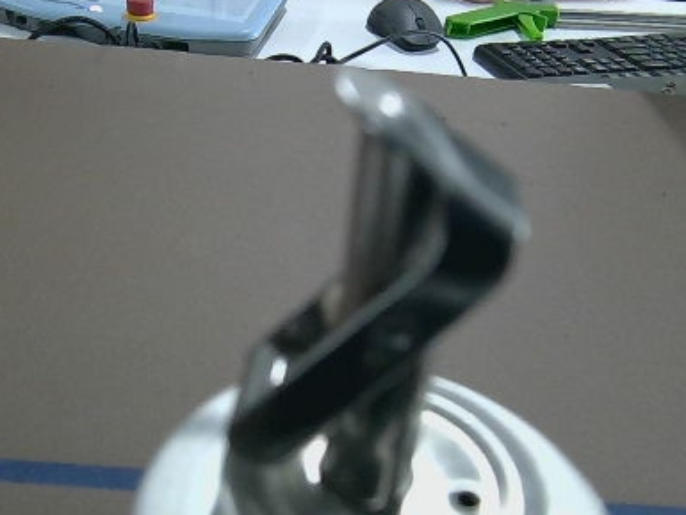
Input: distance from camera to the keyboard (m)? A rough figure will do.
Output: 0.97 m.
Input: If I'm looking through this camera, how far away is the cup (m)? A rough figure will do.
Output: Cup not found.
Input: Give an estimate of the distance between the spot at pixel x=651, y=243 and the mouse located at x=408, y=18. Give it in m. A rough figure will do.
Output: 0.58 m.
Input: What distance is there between the spot at pixel x=321, y=307 and the spot at pixel x=332, y=34 (m)? A rough figure will do.
Output: 0.91 m.
Input: Depth estimate for the spot at pixel x=649, y=154, please. Give it in m. A rough figure will do.
Output: 0.56 m.
